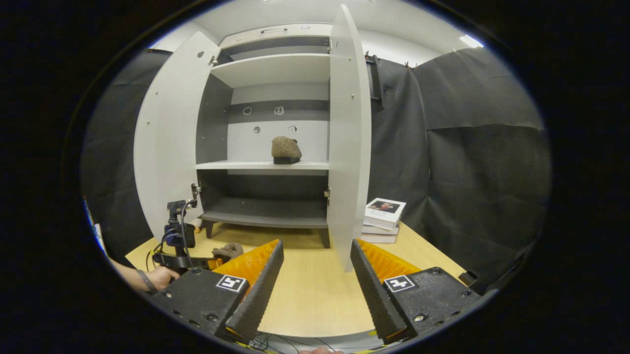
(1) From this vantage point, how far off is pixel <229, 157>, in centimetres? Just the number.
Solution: 69.2
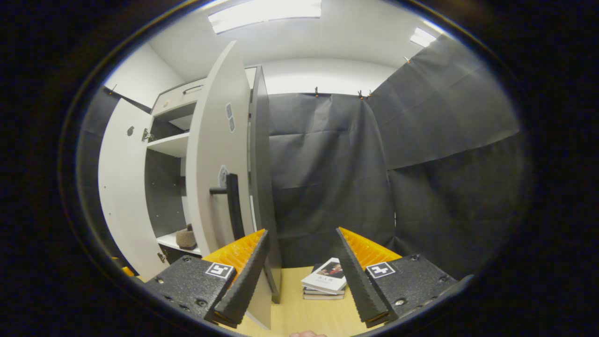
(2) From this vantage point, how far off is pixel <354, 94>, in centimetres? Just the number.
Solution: 107.1
